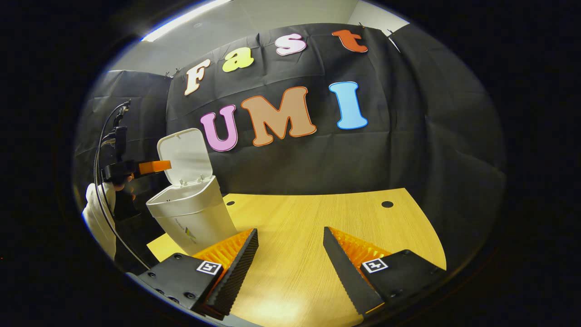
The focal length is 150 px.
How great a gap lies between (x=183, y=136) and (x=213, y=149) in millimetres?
543

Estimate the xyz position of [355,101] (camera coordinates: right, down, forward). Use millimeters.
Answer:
(323, -420, 579)

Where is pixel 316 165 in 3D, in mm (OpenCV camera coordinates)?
(142, -71, 751)

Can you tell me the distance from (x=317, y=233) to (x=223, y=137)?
30.87 inches

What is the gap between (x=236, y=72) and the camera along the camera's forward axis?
0.66 meters

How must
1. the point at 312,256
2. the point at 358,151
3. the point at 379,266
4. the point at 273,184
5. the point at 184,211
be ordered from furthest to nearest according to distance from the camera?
the point at 273,184 → the point at 358,151 → the point at 312,256 → the point at 184,211 → the point at 379,266

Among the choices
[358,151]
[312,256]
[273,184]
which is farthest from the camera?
[273,184]

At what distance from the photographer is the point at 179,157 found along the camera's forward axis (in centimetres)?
38.3

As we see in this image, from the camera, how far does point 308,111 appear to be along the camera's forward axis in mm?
662

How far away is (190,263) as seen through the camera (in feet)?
0.21

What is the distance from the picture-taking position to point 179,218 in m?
0.26

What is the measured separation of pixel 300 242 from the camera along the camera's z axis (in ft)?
1.42

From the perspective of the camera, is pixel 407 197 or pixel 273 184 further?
pixel 273 184

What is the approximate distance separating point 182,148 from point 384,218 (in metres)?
0.73

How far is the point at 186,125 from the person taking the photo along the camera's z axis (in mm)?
848

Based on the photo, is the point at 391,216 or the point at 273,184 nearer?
the point at 391,216

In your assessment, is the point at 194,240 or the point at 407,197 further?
the point at 407,197

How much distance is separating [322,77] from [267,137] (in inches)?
18.33

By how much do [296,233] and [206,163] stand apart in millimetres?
394

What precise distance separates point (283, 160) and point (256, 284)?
65.6cm

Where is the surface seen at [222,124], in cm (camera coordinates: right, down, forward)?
(-40.2, -36.9, 79.5)

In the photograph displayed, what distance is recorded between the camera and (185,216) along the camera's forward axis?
26.9 centimetres

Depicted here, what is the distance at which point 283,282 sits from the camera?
0.29m
